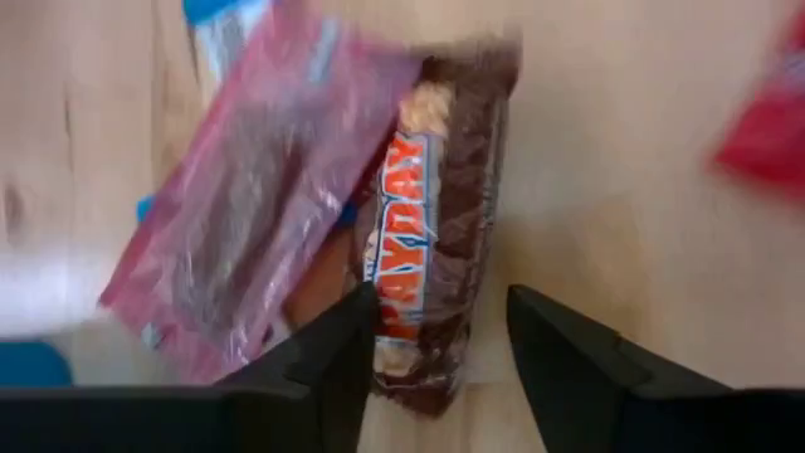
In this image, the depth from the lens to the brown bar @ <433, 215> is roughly 10.2 cm.
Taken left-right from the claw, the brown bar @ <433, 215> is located 0.3 cm to the left.
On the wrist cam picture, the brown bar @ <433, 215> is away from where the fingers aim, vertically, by 2.4 cm up.
